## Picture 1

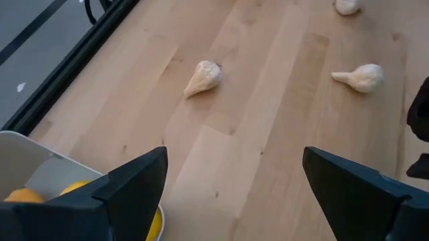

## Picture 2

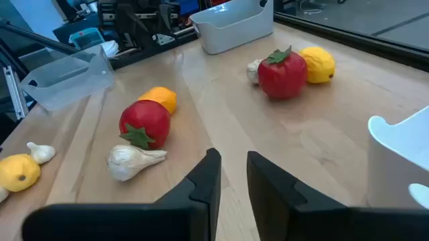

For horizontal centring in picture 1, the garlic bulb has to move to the left.
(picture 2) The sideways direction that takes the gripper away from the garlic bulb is right.
